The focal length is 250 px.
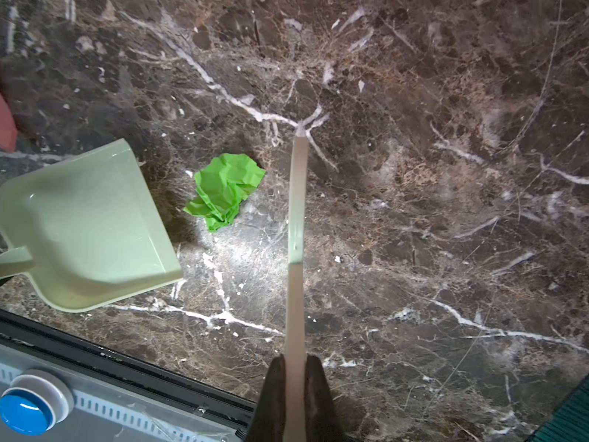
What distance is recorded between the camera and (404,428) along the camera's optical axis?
327 mm

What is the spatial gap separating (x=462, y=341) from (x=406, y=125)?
23.7 cm

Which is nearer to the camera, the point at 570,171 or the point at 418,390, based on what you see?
the point at 570,171

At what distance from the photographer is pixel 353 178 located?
9.66 inches

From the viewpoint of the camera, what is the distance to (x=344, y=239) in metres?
0.263

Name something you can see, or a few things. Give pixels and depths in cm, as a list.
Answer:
- crumpled bright green paper scrap (225, 191): 24.5 cm

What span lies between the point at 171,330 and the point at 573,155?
1.497 ft

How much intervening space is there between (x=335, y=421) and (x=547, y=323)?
341mm

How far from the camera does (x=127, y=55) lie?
0.760ft

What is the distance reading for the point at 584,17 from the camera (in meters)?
0.200

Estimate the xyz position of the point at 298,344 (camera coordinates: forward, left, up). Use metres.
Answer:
(0.090, -0.002, -0.042)

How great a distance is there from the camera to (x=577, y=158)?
22.6cm

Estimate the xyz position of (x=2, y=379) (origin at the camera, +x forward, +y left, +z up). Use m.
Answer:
(0.359, 0.438, -0.221)

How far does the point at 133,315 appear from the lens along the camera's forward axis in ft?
1.022

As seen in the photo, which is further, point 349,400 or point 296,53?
point 349,400

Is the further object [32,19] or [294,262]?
[32,19]

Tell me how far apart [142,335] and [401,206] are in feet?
1.146

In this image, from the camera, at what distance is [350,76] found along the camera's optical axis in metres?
0.222
